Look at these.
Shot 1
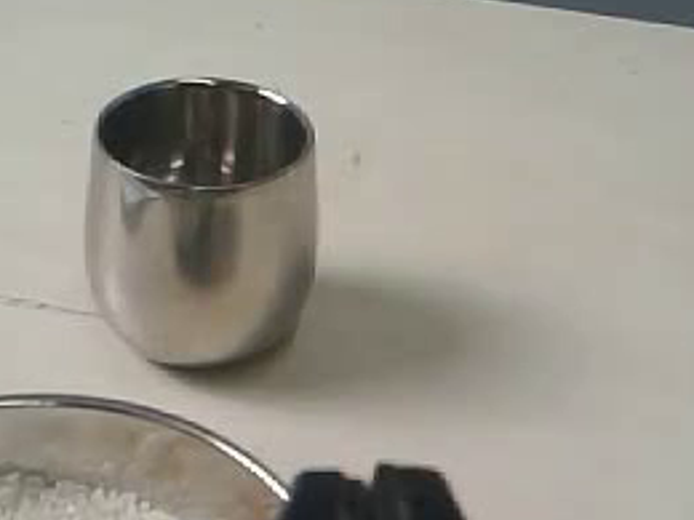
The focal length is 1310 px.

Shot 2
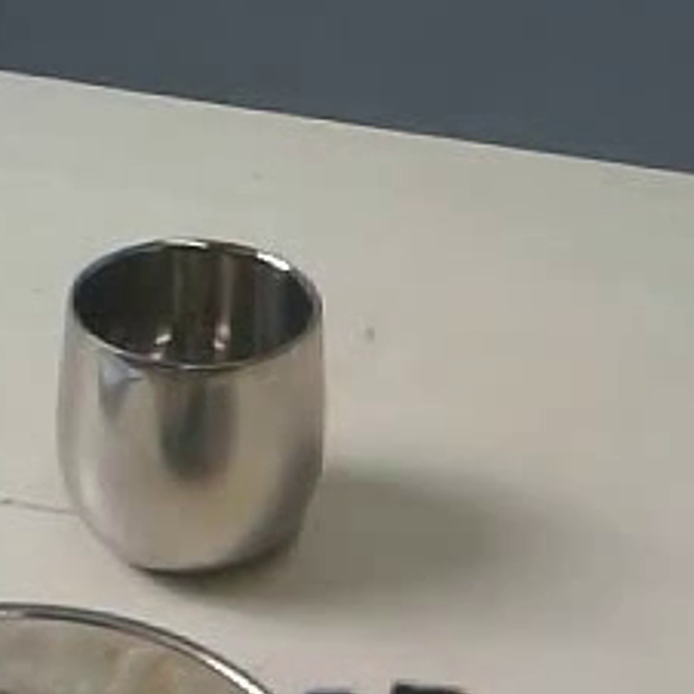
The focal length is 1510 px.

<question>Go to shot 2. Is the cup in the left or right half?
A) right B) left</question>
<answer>B</answer>
